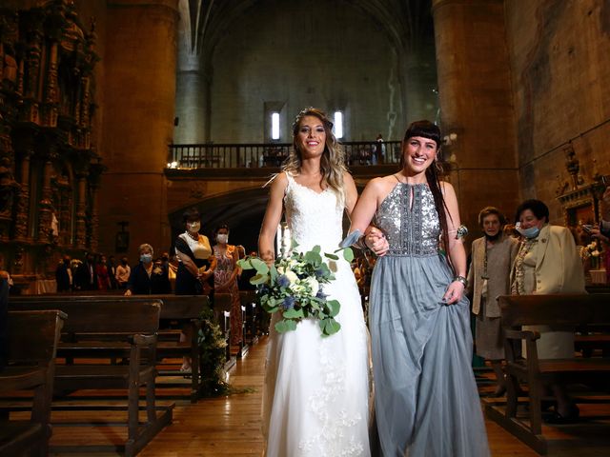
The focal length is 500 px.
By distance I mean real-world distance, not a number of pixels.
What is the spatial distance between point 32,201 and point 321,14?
57.2ft

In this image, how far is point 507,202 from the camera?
1514 cm

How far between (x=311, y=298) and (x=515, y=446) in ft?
6.53

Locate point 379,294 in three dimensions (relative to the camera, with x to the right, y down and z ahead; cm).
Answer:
(34, 30, 230)

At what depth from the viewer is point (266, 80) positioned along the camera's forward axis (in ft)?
77.2

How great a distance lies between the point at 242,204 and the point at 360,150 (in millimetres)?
4718

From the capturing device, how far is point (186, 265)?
5.45 m

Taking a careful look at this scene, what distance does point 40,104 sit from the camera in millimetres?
11344

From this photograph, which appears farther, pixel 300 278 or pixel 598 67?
pixel 598 67

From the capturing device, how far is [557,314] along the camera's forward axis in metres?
3.43

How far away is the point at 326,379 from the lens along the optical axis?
230cm

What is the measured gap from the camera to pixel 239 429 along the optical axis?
3.64 m

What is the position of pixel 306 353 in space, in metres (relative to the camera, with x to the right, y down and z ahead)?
(0.01, 0.58, 2.31)

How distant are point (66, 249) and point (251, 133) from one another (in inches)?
488

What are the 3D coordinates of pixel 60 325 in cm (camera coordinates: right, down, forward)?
(-127, 50, 262)

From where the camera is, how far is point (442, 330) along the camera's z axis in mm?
2211

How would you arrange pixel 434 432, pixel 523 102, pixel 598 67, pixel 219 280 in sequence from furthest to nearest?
pixel 523 102
pixel 598 67
pixel 219 280
pixel 434 432

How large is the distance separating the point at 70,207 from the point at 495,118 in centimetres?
1256

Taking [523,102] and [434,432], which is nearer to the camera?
[434,432]

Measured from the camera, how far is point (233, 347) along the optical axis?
793 centimetres

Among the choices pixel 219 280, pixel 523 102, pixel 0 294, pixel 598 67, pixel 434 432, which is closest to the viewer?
pixel 434 432

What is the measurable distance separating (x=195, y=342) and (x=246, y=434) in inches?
53.4

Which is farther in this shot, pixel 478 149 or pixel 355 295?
pixel 478 149
